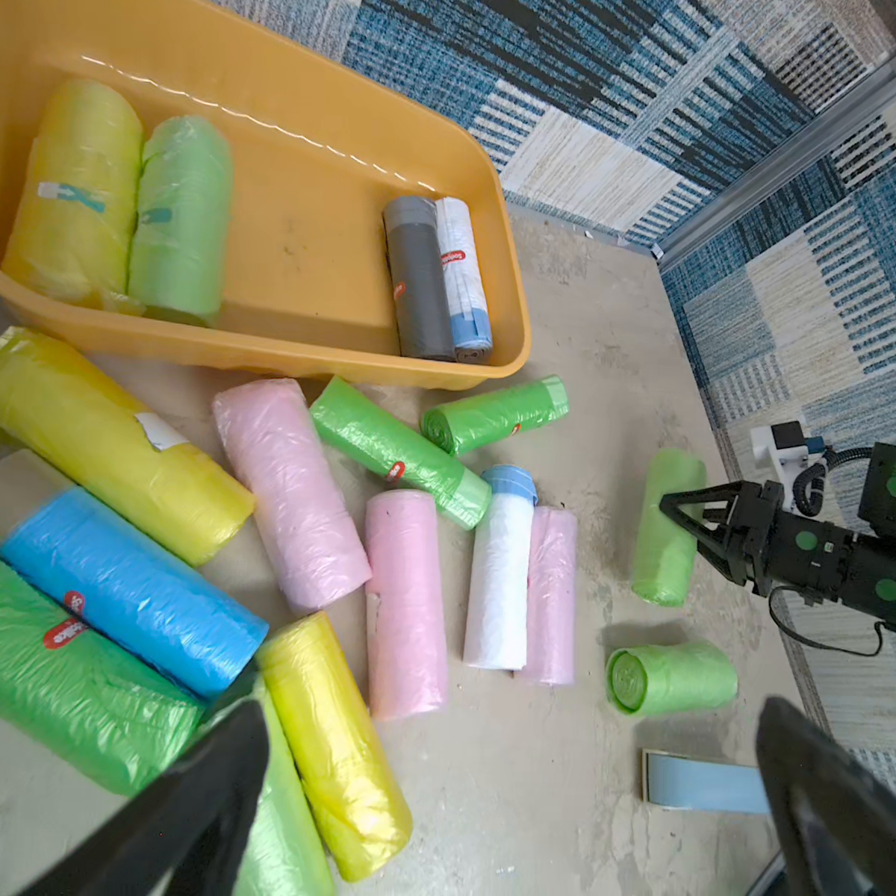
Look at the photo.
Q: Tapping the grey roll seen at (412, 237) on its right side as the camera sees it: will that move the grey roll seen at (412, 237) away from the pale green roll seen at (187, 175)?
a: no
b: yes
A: a: no
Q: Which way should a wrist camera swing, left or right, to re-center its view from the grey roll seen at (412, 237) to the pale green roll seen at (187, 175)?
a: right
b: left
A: b: left
